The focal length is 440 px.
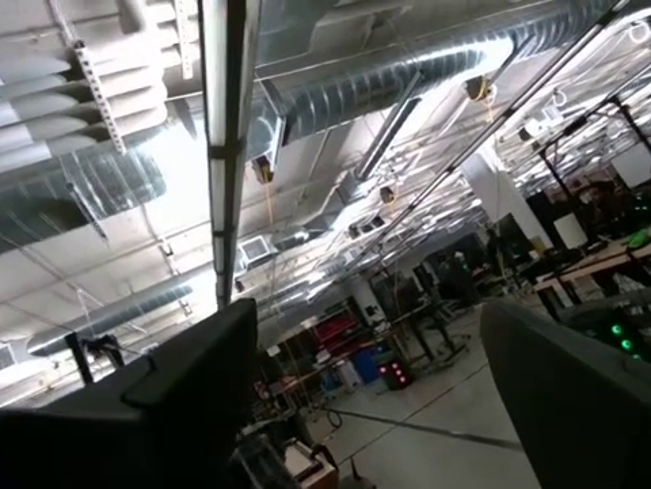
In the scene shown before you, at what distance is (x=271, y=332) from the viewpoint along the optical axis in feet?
18.81

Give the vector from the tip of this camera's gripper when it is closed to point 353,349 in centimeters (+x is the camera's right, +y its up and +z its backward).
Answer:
(34.4, -131.2, -548.0)

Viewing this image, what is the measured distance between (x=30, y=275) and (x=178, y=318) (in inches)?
67.73

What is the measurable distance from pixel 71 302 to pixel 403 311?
3.83 m

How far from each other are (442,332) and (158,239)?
3.52 m

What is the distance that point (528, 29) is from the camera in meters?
3.35

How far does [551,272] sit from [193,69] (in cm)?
314.3

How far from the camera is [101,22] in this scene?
174.7cm

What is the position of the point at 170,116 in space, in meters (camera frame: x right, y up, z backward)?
(-0.868, 0.718, -2.474)

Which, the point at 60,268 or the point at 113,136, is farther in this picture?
the point at 60,268

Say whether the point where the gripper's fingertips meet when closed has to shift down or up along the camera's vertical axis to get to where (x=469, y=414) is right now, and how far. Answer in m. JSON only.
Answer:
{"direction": "down", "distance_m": 1.476}

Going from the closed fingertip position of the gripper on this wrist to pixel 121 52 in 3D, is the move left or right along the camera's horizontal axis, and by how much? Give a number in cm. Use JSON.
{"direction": "left", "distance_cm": 84.3}

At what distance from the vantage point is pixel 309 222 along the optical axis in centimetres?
555.5

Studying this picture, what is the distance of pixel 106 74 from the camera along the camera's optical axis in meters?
1.86

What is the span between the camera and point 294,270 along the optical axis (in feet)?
18.59

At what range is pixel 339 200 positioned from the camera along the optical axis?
17.730 feet

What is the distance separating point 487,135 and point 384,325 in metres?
2.61

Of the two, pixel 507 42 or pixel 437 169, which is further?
pixel 437 169

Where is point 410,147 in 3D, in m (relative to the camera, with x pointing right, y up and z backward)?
(1.020, 1.164, -5.256)

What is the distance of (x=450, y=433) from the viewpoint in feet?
12.14

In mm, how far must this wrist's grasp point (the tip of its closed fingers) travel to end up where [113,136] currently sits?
2323

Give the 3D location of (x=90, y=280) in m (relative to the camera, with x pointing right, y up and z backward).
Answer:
(-2.453, -0.375, -4.633)

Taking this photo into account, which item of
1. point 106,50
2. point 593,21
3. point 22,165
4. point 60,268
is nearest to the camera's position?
point 106,50

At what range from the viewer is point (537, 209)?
4041 millimetres

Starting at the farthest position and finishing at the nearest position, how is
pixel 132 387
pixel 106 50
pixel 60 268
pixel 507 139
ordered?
pixel 507 139, pixel 60 268, pixel 106 50, pixel 132 387

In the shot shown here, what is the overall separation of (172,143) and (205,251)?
2.62 metres

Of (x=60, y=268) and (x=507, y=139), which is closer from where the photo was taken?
(x=60, y=268)
